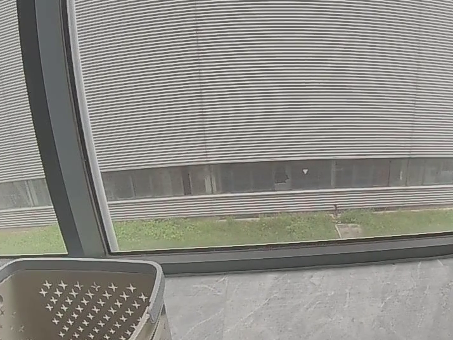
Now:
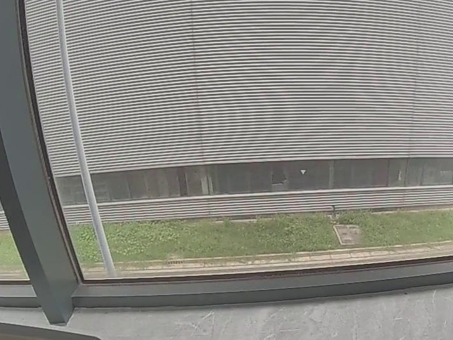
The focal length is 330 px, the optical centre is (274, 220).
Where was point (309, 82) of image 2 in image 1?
[308, 81]
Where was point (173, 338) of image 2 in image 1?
[192, 298]
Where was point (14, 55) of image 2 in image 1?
[59, 54]
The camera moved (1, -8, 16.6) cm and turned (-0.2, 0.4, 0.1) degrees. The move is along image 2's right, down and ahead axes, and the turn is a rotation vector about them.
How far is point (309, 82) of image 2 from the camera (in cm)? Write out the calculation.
Match in image 1: (308, 81)
Lens distortion: too large to triangulate
Estimated depth: about 82.1 cm
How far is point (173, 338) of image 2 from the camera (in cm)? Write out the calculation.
Match in image 1: (192, 298)
Lens distortion: too large to triangulate
Estimated depth: about 86.5 cm
